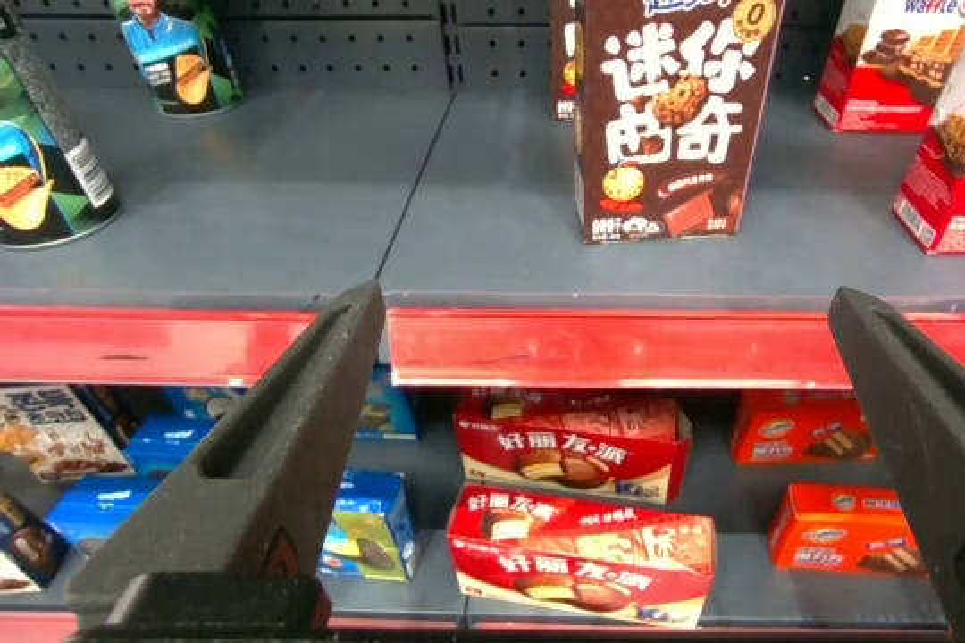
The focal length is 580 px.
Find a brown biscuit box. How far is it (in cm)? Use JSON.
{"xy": [672, 56], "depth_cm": 26.2}
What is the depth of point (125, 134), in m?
0.435
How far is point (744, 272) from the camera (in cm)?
30.0
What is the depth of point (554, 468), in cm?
62.4
